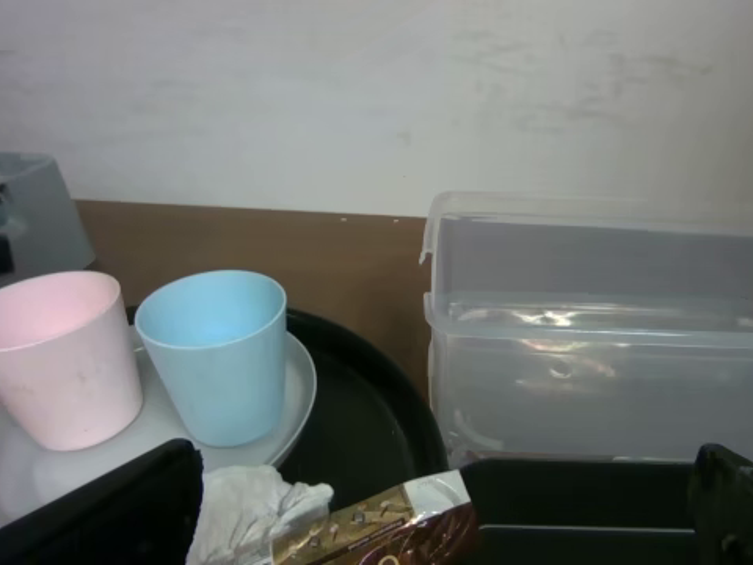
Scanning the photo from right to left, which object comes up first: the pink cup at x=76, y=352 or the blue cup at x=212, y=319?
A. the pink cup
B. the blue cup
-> B
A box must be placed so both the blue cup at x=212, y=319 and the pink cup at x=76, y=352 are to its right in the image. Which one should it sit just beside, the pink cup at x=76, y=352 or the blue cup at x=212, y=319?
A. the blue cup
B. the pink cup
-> B
